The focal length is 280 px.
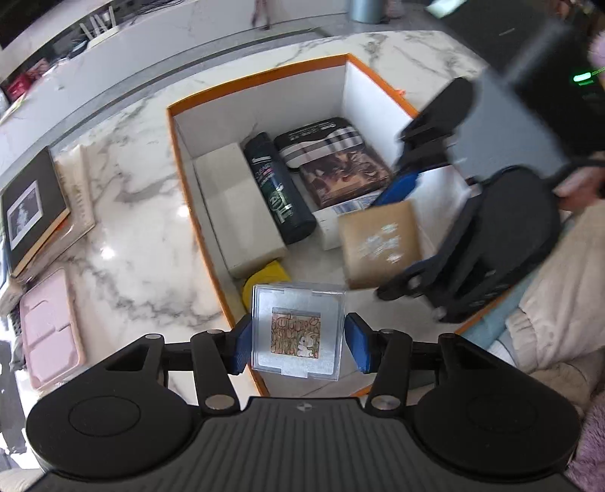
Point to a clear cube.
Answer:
(299,332)

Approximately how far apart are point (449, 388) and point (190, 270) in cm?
27.6

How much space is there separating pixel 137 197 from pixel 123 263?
93mm

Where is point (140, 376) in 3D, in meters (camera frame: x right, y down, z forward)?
(-0.046, 0.033, 0.064)

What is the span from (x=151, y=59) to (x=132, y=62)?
0.397 ft

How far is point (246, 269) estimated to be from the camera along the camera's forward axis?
0.261 meters

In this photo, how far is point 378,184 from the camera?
0.296 m

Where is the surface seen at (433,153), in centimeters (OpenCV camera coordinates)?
(7.5, -6.1, 14.5)

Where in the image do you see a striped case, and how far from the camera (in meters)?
(321, 138), 0.316 meters

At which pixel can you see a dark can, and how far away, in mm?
[280, 189], 279 mm

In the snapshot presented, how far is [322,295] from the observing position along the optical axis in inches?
5.10

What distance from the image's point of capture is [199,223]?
0.202m

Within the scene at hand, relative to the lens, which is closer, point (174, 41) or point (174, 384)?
point (174, 384)

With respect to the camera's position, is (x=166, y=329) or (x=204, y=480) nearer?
(x=204, y=480)

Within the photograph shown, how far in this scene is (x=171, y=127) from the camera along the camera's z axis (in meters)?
0.219

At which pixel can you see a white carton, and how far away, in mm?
(236, 212), 275 mm

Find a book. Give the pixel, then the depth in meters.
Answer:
(344,174), 0.297 meters

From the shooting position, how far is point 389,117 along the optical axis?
0.256 metres

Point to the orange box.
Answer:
(265,74)

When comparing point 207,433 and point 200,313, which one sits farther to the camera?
point 200,313

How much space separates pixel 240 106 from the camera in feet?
0.868

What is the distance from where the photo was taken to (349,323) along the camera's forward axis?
0.127 m

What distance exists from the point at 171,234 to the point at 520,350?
1.415 ft
